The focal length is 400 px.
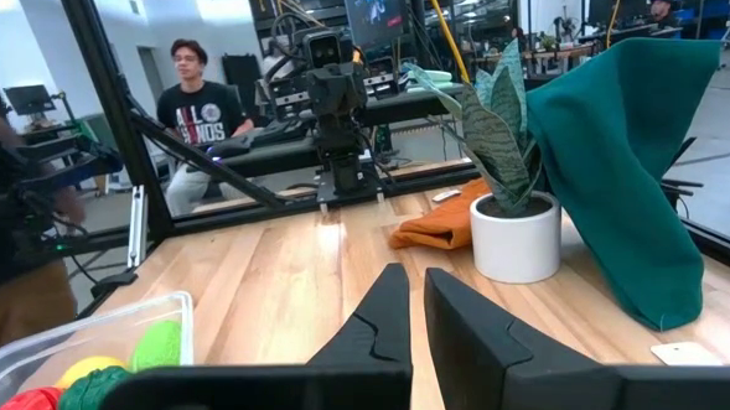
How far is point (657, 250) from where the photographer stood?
0.35 m

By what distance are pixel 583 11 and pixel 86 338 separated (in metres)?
5.10

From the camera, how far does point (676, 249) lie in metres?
0.34

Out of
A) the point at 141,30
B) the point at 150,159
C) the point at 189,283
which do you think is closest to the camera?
the point at 189,283

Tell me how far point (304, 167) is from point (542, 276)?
791mm

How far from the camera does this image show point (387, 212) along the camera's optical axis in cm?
70.8

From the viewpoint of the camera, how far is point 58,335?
35.9 centimetres

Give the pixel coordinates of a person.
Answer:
[207,107]

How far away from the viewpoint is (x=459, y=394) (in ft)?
0.24

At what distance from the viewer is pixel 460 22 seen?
435.3 centimetres

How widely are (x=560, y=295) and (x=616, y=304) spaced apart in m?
0.05

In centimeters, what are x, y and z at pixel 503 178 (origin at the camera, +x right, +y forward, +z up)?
(14.3, 41.1, 2.6)

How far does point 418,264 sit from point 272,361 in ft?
0.71

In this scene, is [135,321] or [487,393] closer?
[487,393]

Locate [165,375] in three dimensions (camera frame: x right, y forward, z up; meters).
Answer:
(-0.017, 0.034, -0.015)

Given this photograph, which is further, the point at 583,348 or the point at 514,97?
the point at 514,97

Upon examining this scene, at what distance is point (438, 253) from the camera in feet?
1.72

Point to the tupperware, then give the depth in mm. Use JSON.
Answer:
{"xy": [87, 336], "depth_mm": 366}

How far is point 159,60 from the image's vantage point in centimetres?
462.6
